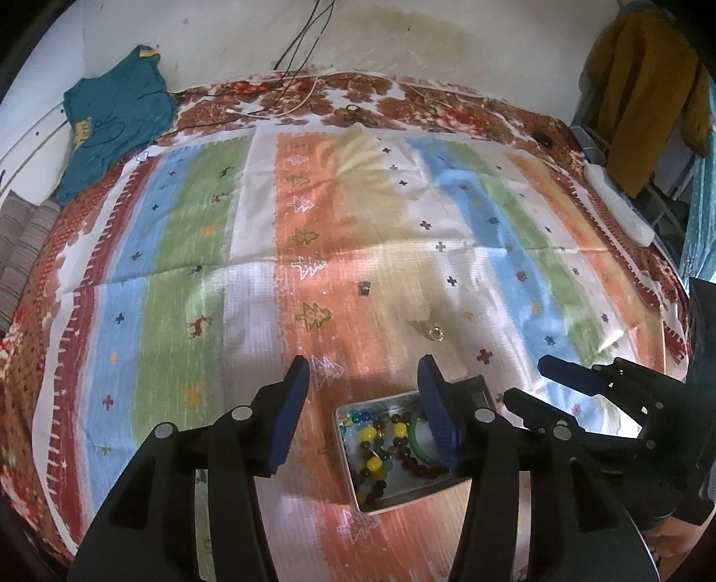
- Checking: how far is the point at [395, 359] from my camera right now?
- The point at [395, 359] sits about 11.8 in away.
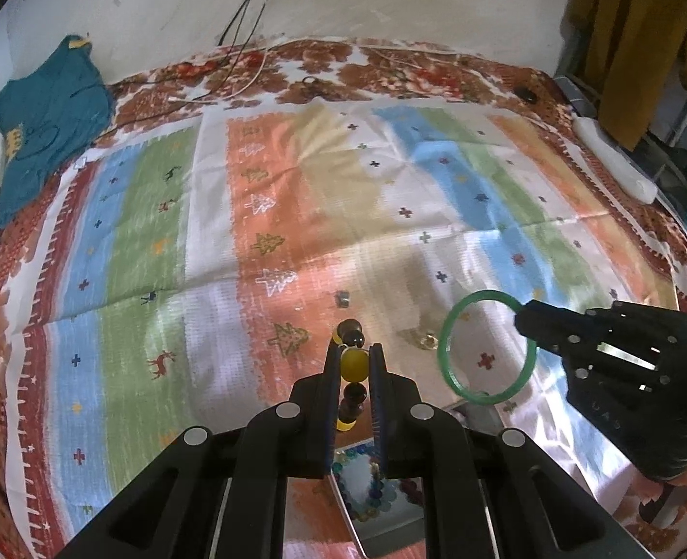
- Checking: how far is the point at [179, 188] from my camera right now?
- The point at [179, 188] sits about 15.4 in away.
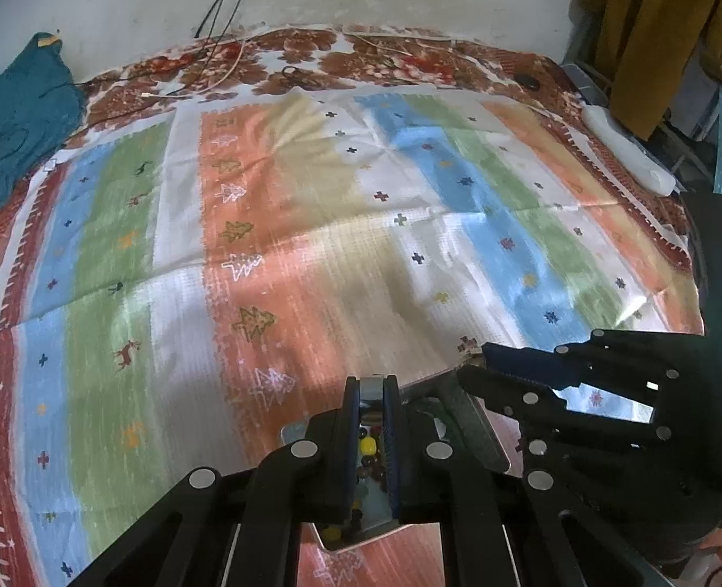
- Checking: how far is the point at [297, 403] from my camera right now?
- The point at [297, 403] sits about 10.5 in away.
